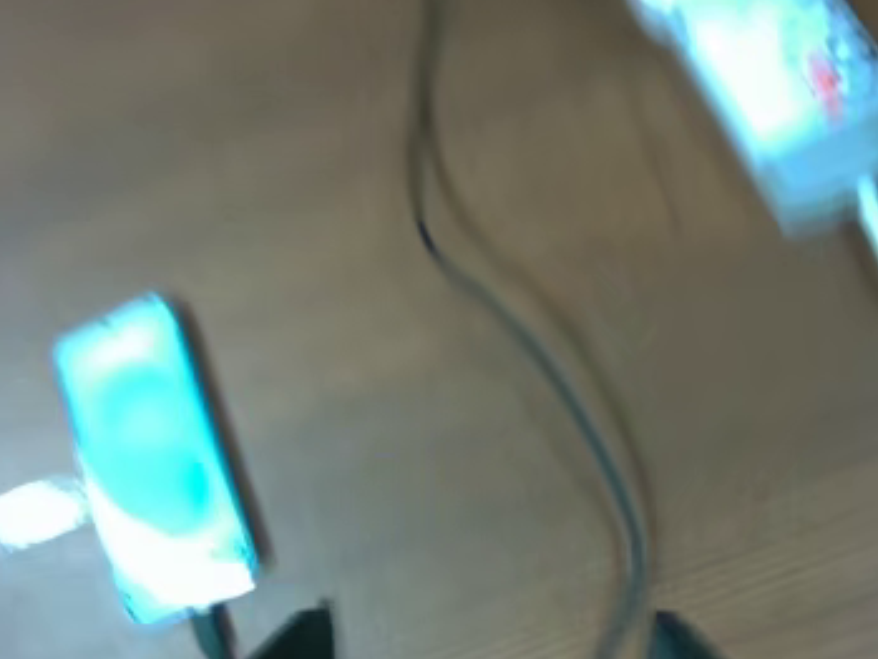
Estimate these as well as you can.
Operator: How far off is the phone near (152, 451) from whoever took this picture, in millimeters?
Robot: Its depth is about 395mm.
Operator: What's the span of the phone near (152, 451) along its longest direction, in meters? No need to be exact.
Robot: Best guess, 0.15m.
